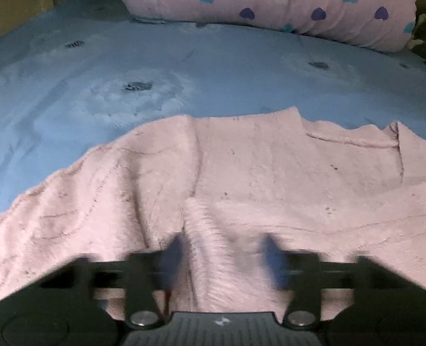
the pink knitted sweater @ (x=295, y=174) depth from viewpoint = 23.6 cm.
the blue bedsheet @ (x=81, y=71) or the surface at (x=235, y=197) farther away = The blue bedsheet @ (x=81, y=71).
the surface at (x=208, y=219) depth = 16.5 cm.
